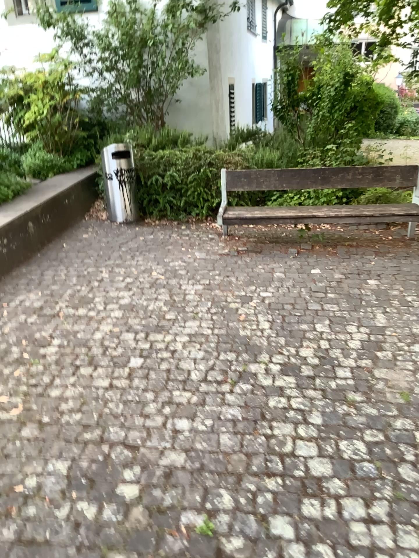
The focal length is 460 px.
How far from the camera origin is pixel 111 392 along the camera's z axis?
2441mm

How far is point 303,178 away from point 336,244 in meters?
0.77

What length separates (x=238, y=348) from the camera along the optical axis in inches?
112

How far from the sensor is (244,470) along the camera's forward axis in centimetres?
191

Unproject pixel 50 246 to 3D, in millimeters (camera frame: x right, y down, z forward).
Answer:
(-1649, -320, 4785)

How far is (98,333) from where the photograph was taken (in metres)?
3.05

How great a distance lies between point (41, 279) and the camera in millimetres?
3977

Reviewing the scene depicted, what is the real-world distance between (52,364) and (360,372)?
1.76 metres

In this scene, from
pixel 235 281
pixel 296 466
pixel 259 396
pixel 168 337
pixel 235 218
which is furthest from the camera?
pixel 235 218

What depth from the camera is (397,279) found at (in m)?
3.76

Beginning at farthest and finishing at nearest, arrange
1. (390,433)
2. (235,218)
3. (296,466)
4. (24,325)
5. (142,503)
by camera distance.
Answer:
(235,218) → (24,325) → (390,433) → (296,466) → (142,503)

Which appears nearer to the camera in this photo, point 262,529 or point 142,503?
point 262,529

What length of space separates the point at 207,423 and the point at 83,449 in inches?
22.5

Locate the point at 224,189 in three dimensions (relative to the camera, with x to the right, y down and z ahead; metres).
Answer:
(0.15, -0.90, 4.77)

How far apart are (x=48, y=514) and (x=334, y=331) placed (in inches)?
77.5

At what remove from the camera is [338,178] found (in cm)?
474

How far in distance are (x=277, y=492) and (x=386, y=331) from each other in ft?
5.09

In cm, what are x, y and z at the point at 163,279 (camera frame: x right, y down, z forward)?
(-39, 1, 391)

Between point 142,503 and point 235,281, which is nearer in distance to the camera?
point 142,503

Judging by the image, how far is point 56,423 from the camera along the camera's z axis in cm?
222

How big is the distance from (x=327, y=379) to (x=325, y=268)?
1739 millimetres

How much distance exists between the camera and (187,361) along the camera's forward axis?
8.89 feet

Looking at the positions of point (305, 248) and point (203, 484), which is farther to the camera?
point (305, 248)
